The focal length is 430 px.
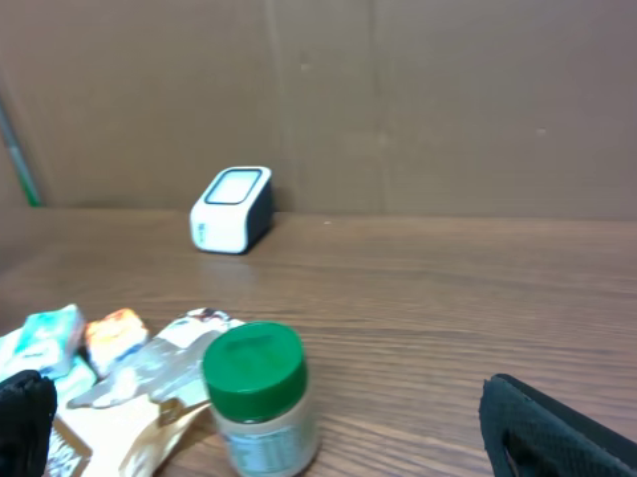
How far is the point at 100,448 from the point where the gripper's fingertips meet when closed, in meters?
0.236

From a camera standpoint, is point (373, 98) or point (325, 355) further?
point (373, 98)

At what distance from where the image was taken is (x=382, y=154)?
0.615 metres

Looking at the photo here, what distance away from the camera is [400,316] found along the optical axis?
1.403ft

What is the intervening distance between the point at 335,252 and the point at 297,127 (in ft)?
0.677

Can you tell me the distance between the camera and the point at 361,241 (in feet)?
1.908

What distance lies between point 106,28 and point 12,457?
786 millimetres

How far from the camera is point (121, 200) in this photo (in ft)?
2.780

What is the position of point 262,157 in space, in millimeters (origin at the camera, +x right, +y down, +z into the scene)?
(-91, -131, 686)

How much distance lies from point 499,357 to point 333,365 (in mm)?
134

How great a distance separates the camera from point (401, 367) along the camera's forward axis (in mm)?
364

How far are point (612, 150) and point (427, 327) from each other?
318 millimetres

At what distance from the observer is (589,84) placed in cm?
50.0

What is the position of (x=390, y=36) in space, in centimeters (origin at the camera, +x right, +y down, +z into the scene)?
(8.9, -25.3, 54.5)

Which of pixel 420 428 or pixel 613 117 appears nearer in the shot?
pixel 420 428

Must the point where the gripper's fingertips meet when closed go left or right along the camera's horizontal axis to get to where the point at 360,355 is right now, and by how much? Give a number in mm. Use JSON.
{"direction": "right", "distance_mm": 45}

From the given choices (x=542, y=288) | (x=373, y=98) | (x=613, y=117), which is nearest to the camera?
(x=542, y=288)

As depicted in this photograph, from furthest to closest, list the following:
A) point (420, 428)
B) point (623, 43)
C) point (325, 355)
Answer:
point (623, 43) → point (325, 355) → point (420, 428)

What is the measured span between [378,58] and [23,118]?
76.4 cm

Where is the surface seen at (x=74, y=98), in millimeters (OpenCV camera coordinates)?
(-467, -269, 779)

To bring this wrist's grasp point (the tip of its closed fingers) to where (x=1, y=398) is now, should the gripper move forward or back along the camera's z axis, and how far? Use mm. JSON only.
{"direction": "back", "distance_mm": 23}

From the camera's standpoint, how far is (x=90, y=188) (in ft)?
2.849

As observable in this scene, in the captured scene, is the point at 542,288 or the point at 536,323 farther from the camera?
the point at 542,288

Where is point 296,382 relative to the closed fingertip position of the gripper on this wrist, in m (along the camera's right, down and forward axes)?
(-0.004, 0.051, 0.162)

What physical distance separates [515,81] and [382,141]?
17.1 centimetres

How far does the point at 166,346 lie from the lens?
363 mm

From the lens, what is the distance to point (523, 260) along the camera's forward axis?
496mm
